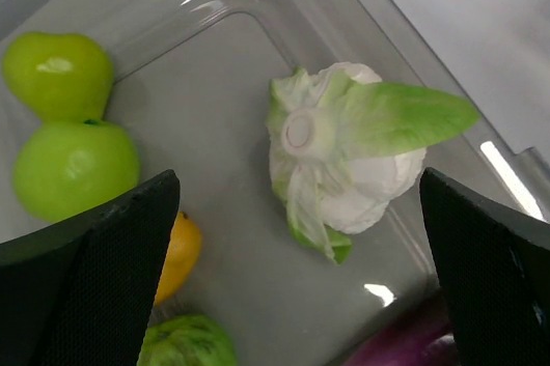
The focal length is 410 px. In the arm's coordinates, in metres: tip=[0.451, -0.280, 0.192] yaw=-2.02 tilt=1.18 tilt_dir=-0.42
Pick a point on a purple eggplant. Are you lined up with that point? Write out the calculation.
Purple eggplant: at (403, 352)
Spot straight below the gripper: (311, 204)
Gap right in the picture ~ 0.055 m
Gap up in the picture ~ -0.091 m
Picture right, in the arm's axes = (cos(yaw), sin(yaw)) = (cos(-2.02), sin(-2.02)) = (-0.434, -0.901)
Picture up, in the arm's axes = (-sin(yaw), cos(yaw)) = (0.901, -0.434)
Move = gap right * picture right + gap up * picture up = 0.055 * (-0.434, -0.901) + (-0.091) * (0.901, -0.434) = (-0.106, -0.010) m
New position = tip + move = (0.451, -0.280) + (-0.106, -0.010) = (0.345, -0.290) m
Distance to move = sqrt((-0.106)**2 + (-0.010)**2) = 0.106 m
Lined up (within 0.02 m)? 0.106 >= 0.02, so no
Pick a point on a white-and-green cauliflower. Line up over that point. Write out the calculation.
White-and-green cauliflower: at (346, 139)
Spot straight below the gripper: (311, 204)
Gap right in the picture ~ 0.022 m
Gap up in the picture ~ 0.036 m
Picture right, in the arm's axes = (cos(yaw), sin(yaw)) = (cos(-2.02), sin(-2.02)) = (-0.434, -0.901)
Picture up, in the arm's axes = (-sin(yaw), cos(yaw)) = (0.901, -0.434)
Move = gap right * picture right + gap up * picture up = 0.022 * (-0.434, -0.901) + 0.036 * (0.901, -0.434) = (0.023, -0.035) m
New position = tip + move = (0.451, -0.280) + (0.023, -0.035) = (0.474, -0.315) m
Distance to move = sqrt(0.023**2 + (-0.035)**2) = 0.042 m
Already lined up (within 0.02 m)? 0.042 >= 0.02, so no
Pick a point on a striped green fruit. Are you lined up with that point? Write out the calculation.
Striped green fruit: at (183, 348)
Spot straight below the gripper: (311, 204)
Gap right in the picture ~ -0.080 m
Gap up in the picture ~ -0.086 m
Picture right, in the arm's axes = (cos(yaw), sin(yaw)) = (cos(-2.02), sin(-2.02)) = (-0.434, -0.901)
Picture up, in the arm's axes = (-sin(yaw), cos(yaw)) = (0.901, -0.434)
Move = gap right * picture right + gap up * picture up = -0.080 * (-0.434, -0.901) + (-0.086) * (0.901, -0.434) = (-0.043, 0.109) m
New position = tip + move = (0.451, -0.280) + (-0.043, 0.109) = (0.408, -0.171) m
Distance to move = sqrt((-0.043)**2 + 0.109**2) = 0.117 m
Lined up (within 0.02 m)? 0.117 >= 0.02, so no
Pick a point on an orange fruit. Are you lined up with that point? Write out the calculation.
Orange fruit: at (177, 253)
Spot straight below the gripper: (311, 204)
Gap right in the picture ~ -0.091 m
Gap up in the picture ~ -0.030 m
Picture right, in the arm's axes = (cos(yaw), sin(yaw)) = (cos(-2.02), sin(-2.02)) = (-0.434, -0.901)
Picture up, in the arm's axes = (-sin(yaw), cos(yaw)) = (0.901, -0.434)
Move = gap right * picture right + gap up * picture up = -0.091 * (-0.434, -0.901) + (-0.030) * (0.901, -0.434) = (0.012, 0.095) m
New position = tip + move = (0.451, -0.280) + (0.012, 0.095) = (0.463, -0.185) m
Distance to move = sqrt(0.012**2 + 0.095**2) = 0.096 m
Lined up (within 0.02 m)? 0.096 >= 0.02, so no
